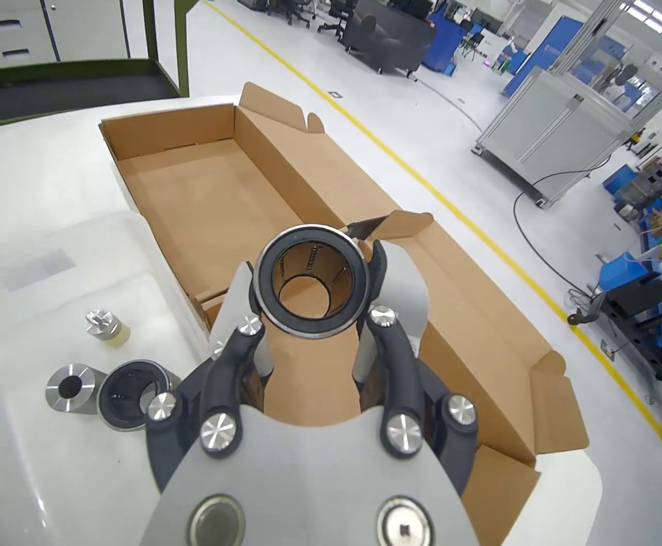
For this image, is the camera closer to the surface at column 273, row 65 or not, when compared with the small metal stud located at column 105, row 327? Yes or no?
no
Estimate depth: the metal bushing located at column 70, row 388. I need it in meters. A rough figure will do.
0.19 m.
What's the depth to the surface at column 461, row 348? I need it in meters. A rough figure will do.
0.30 m or so.
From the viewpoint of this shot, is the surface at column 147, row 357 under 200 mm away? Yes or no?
no
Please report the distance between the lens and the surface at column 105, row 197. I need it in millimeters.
It's 344 mm away.
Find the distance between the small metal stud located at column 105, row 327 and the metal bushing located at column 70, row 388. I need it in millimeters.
Somewhere around 56 mm.
